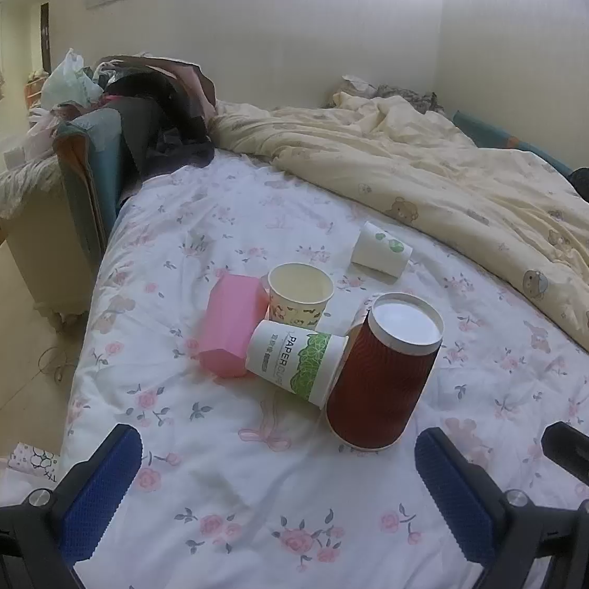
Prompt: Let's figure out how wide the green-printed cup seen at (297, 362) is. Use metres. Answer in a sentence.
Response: The physical width of the green-printed cup seen at (297, 362) comes out to 0.058 metres.

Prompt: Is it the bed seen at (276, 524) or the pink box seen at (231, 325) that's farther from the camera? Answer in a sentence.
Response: Between the pink box seen at (231, 325) and the bed seen at (276, 524), the one that lies farther from the camera is the pink box.

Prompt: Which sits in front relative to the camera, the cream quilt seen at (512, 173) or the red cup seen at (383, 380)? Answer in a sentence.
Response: Of the cream quilt seen at (512, 173) and the red cup seen at (383, 380), the lower depth value goes to the red cup.

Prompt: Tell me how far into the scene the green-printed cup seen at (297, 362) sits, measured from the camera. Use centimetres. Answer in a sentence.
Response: The range from the camera to the green-printed cup seen at (297, 362) is 27.8 centimetres.

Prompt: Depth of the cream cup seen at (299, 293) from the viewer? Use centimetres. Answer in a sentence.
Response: In this image, the depth of the cream cup seen at (299, 293) is roughly 32.6 centimetres.

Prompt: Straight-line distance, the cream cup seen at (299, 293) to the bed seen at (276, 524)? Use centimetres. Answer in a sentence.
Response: The cream cup seen at (299, 293) and the bed seen at (276, 524) are 21.8 centimetres apart.

